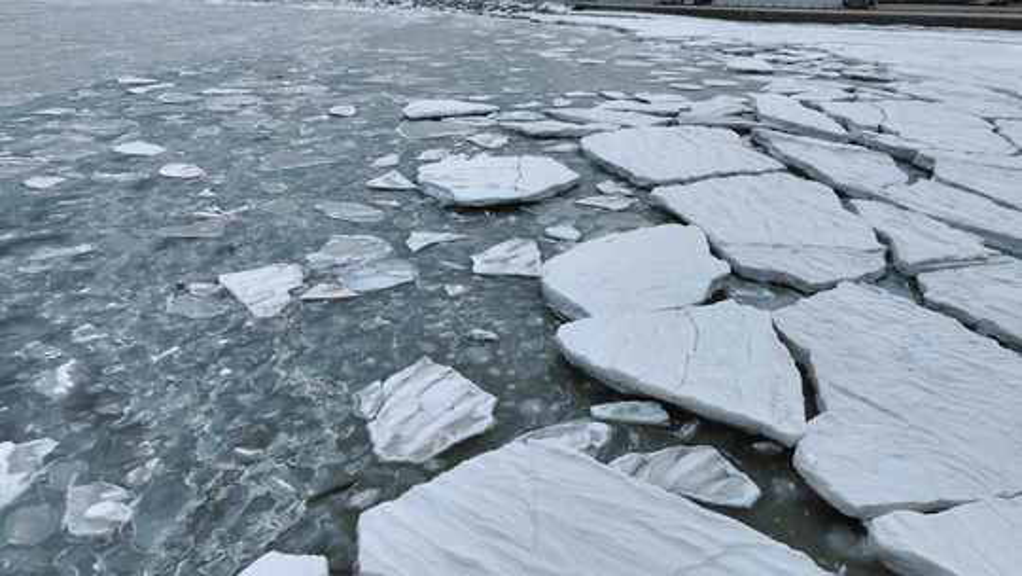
Estimate the physical length of the broken ice sheet at (693, 474) from the picture.
A. 119 cm
B. 81 cm

B

